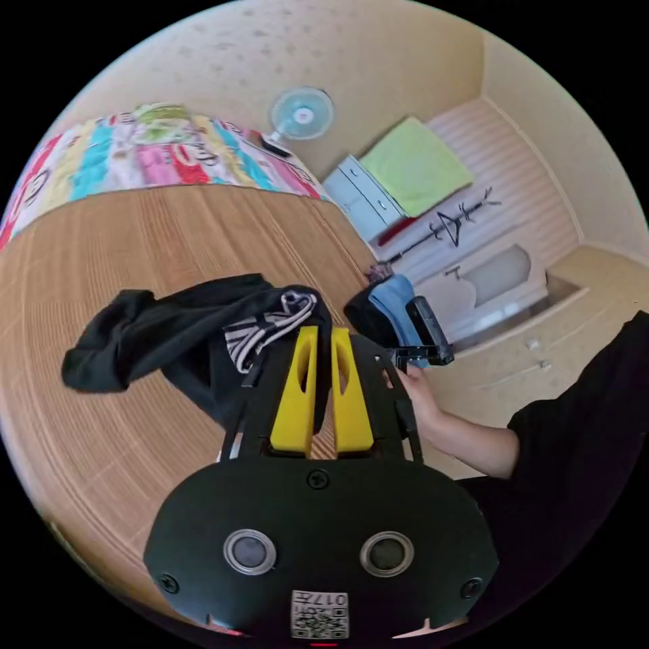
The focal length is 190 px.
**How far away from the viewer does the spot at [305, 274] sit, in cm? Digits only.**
54.0

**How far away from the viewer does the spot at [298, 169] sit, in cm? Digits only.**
92.2

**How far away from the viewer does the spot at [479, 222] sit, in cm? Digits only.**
157.3

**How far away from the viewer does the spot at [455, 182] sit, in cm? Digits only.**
133.5

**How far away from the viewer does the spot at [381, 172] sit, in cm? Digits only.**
161.3

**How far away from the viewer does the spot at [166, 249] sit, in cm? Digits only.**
27.0

